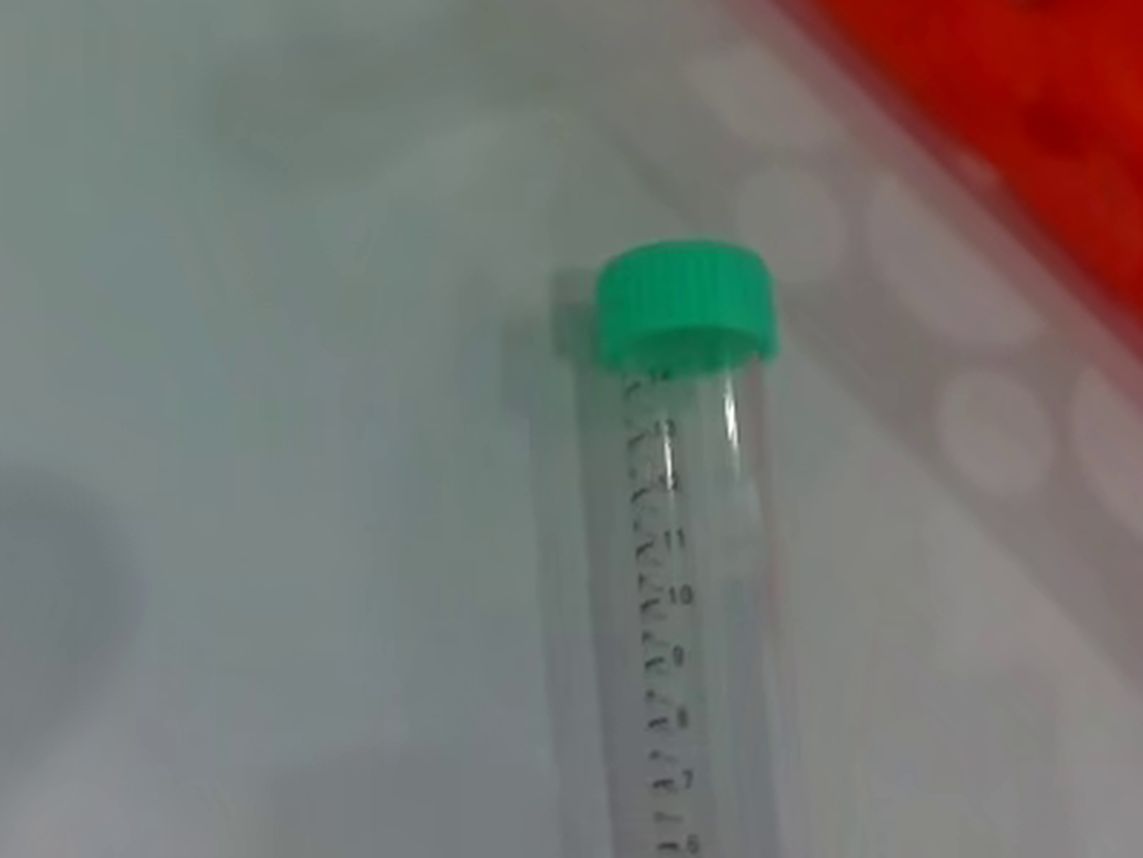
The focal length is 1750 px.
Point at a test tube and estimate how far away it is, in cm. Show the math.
Position in the image: (692, 683)
Edges: (593, 556), (769, 548)
Span in the image = √((769 − 593)² + (556 − 548)²) = 176 px
Physical span ≈ 1.9 cm
Distance from the camera = focal length × physical span / span in the image = 1750 × 1.9 / 176 = 18.9 cm
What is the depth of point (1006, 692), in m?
0.207
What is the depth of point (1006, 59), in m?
0.237
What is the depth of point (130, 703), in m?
0.180
